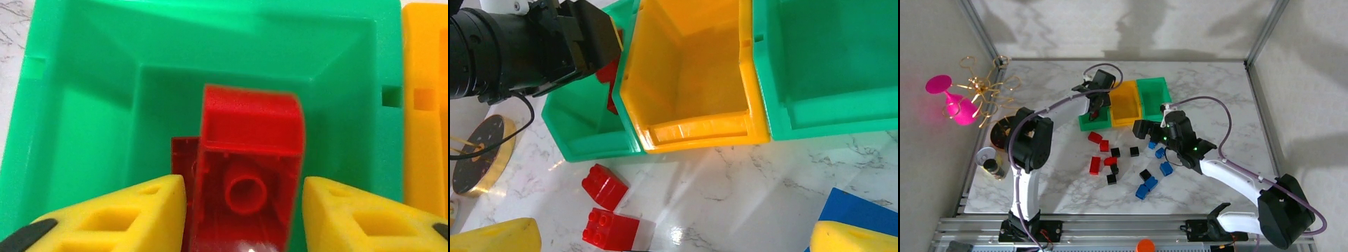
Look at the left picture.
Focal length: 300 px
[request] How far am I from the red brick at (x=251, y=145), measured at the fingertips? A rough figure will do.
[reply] 0.03 m
